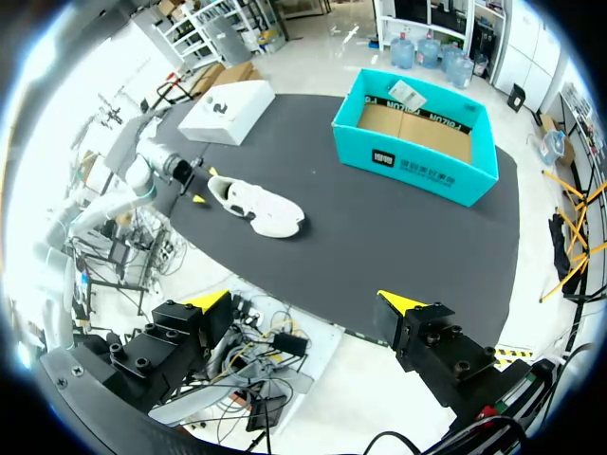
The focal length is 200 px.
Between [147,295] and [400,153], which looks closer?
[400,153]

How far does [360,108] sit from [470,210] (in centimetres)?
45.9

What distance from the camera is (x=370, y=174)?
520mm

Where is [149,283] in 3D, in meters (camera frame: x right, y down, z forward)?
(-1.624, 0.629, 1.565)

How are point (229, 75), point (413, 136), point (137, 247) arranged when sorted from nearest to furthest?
point (413, 136), point (137, 247), point (229, 75)

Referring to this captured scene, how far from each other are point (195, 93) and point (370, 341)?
310.3 cm

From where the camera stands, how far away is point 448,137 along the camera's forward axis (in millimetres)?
479

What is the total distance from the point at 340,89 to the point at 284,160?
5.618 feet

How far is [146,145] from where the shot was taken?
0.528m

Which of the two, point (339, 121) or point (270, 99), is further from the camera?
point (270, 99)

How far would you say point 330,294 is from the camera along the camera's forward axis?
45.6 centimetres

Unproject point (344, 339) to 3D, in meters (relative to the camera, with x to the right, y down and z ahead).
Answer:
(0.237, 0.692, 1.038)

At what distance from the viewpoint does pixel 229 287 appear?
4.136 ft

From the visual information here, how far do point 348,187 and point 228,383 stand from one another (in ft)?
3.719

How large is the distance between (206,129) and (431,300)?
91.9 centimetres

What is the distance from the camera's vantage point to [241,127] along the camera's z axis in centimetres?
65.9

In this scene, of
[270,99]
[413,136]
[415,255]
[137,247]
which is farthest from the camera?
[137,247]

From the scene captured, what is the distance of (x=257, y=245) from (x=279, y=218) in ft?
0.396

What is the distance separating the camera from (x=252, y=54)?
2.669 metres

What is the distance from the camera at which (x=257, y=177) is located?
24.25 inches

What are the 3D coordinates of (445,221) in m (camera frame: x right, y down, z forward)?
(0.362, -0.006, 0.428)

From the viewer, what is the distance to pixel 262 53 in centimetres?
254.2

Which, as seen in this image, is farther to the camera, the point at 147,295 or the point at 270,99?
the point at 147,295
